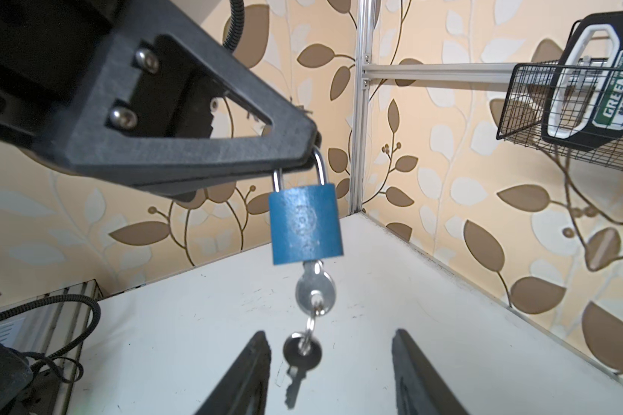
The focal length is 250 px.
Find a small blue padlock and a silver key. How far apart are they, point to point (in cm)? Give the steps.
Small blue padlock: at (303, 208), depth ≈ 8.6 cm
Silver key: at (316, 296), depth ≈ 8.6 cm
Gap in the image plane ≈ 2.8 cm
Depth gap = 8.6 − 8.6 = 0.0 cm
Straight-line distance = √(gap in the image plane² + depth gap²) = √(2.8² + 0.0²) = 2.8 cm
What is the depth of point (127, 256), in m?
0.586
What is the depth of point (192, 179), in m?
0.101
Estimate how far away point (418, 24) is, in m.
0.595
